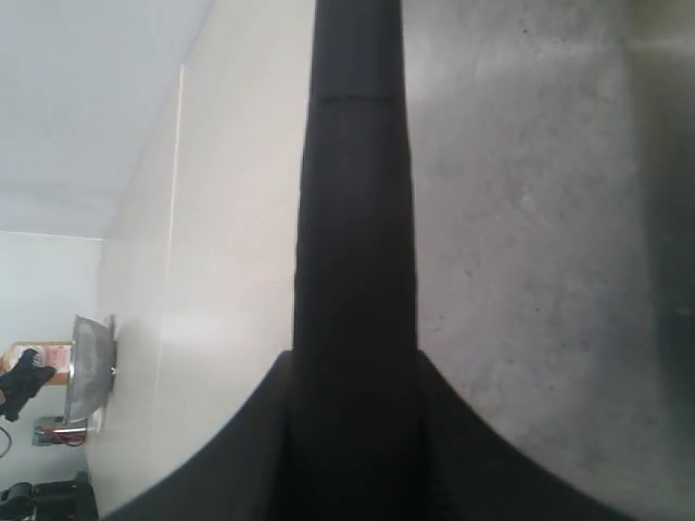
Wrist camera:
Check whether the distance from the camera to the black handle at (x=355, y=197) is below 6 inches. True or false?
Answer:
True
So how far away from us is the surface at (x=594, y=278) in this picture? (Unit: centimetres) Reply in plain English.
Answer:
The surface at (x=594, y=278) appears at a camera distance of 12.0 centimetres.
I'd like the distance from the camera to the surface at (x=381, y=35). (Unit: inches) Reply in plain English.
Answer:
In camera coordinates, the surface at (x=381, y=35) has a depth of 3.9 inches.
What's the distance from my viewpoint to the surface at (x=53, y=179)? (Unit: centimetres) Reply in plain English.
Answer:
The camera is separated from the surface at (x=53, y=179) by 112.1 centimetres.
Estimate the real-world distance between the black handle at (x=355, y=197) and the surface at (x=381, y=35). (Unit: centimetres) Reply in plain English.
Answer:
The actual distance between the black handle at (x=355, y=197) and the surface at (x=381, y=35) is close to 3.3 centimetres.
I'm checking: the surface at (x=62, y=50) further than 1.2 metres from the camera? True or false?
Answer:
False
